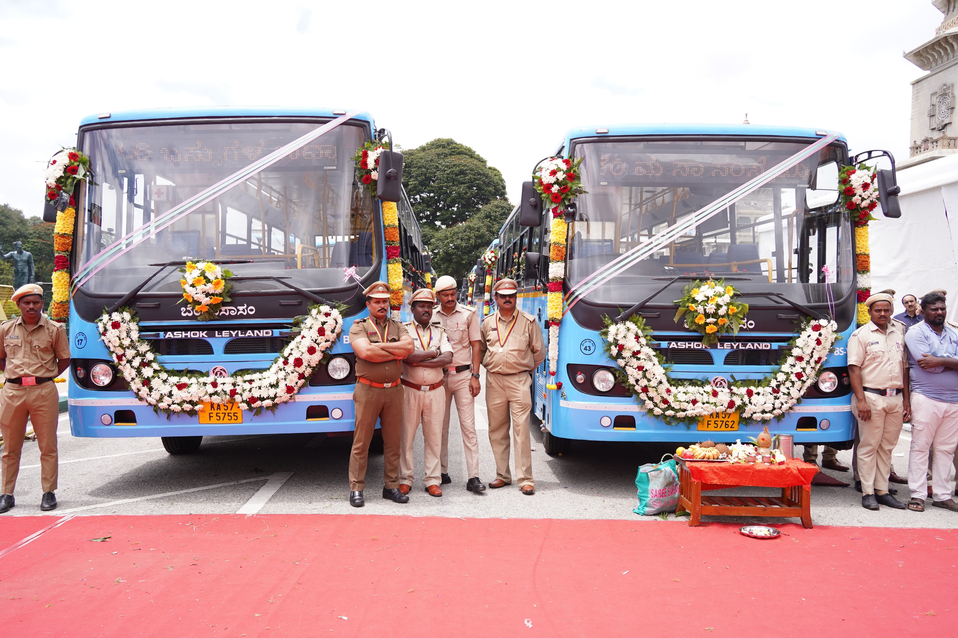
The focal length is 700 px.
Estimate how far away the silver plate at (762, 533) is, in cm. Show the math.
Opposite edges: (739, 529), (780, 534)
Physical size ≈ 30.7 cm
Size in the image = √((780 − 739)² + (534 − 529)²) = 41 px
Depth = focal length × physical size ÷ size in the image = 700 × 30.7 ÷ 41 = 524.1 cm
